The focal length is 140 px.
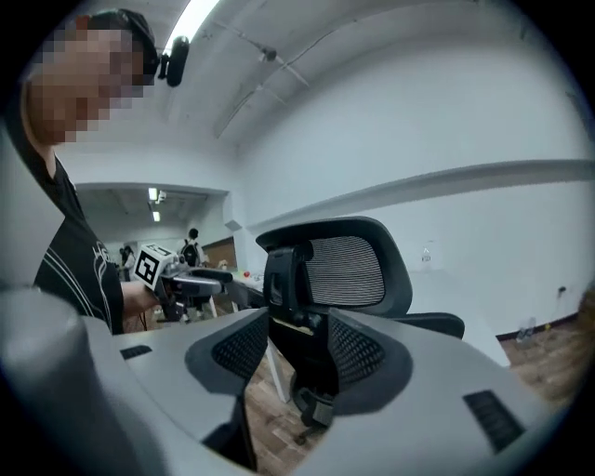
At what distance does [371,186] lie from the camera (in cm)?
100.6

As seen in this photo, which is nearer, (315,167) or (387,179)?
(387,179)

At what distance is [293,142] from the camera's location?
4.649ft

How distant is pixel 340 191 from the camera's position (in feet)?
3.847

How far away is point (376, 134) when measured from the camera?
911 millimetres

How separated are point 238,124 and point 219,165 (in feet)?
2.353

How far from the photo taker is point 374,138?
927 millimetres

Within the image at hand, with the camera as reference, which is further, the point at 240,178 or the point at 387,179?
the point at 240,178

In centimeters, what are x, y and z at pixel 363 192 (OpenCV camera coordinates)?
(55.4, -38.5, 109.6)

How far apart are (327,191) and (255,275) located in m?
1.200

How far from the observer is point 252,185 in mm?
1932

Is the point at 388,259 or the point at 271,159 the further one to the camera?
the point at 271,159

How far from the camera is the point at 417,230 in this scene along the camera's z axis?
0.892 metres

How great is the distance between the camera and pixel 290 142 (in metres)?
1.444

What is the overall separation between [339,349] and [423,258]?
123.3 cm

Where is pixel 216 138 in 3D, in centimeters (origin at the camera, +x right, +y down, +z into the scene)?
(-136.0, -167.9, 186.1)

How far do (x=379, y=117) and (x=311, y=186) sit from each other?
2.895ft
